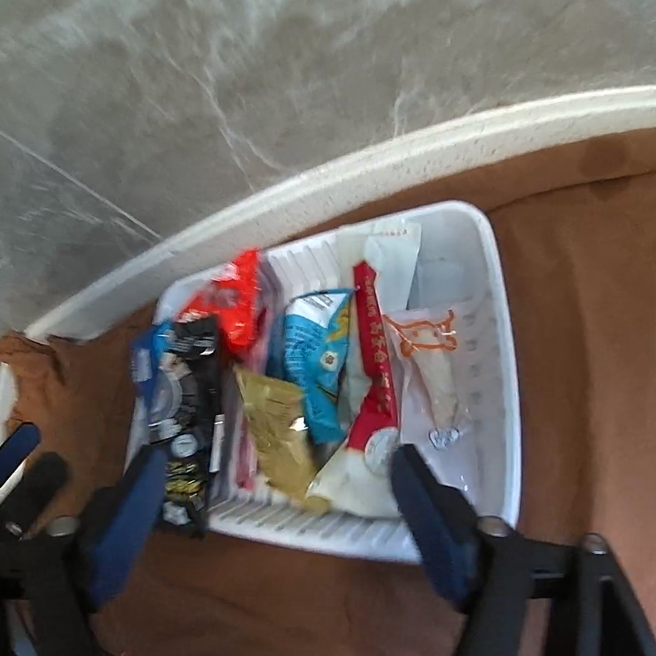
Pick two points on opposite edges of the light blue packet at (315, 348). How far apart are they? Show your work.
Physical size ≈ 8.0 cm
Endpoints: (311, 438), (318, 292)
Size in the image = √((318 - 311)² + (438 - 292)²) = 146 px
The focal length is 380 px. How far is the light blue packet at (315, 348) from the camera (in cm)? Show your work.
Depth = focal length · physical size / size in the image = 380 · 8.0 / 146 = 20.8 cm
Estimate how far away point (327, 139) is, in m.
0.214
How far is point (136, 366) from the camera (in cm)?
29.7
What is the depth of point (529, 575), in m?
0.053
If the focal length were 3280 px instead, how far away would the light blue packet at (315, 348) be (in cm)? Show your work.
Depth = focal length · physical size / size in the image = 3280 · 8.0 / 146 = 179.7 cm
